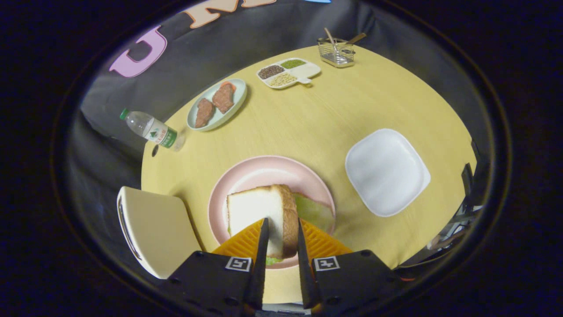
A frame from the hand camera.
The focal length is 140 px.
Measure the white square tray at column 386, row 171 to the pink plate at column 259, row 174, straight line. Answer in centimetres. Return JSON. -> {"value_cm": 21.0}
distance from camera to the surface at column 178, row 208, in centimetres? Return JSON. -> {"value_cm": 23.6}
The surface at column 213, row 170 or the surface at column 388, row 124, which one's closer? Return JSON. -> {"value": "surface at column 388, row 124"}
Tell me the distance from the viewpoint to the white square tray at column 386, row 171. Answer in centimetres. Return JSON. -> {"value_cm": 19.1}
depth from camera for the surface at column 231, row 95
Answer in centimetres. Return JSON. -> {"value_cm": 34.0}
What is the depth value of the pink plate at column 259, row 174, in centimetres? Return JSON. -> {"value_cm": 23.7}
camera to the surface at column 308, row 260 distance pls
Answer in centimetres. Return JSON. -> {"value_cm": 7.1}
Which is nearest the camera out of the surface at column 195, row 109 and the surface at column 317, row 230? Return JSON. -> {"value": "surface at column 317, row 230"}
